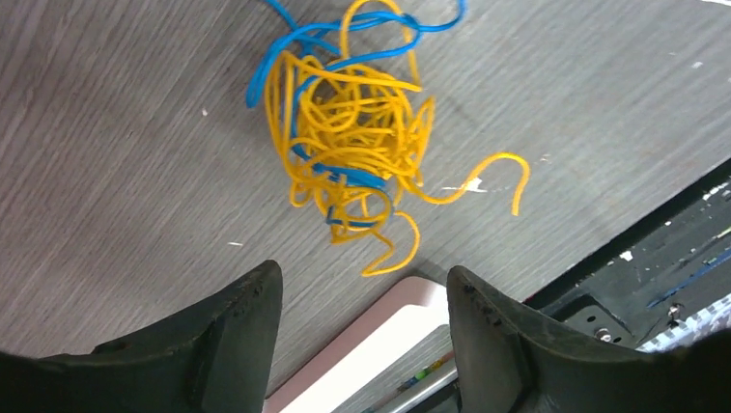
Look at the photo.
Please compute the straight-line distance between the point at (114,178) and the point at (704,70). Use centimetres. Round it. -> 27 cm.
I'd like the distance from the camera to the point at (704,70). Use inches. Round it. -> 7 in.
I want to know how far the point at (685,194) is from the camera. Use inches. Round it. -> 9 in.
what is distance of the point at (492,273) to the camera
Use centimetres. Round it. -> 25 cm.
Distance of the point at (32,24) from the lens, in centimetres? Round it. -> 15 cm.
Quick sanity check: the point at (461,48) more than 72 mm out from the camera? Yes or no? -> Yes.
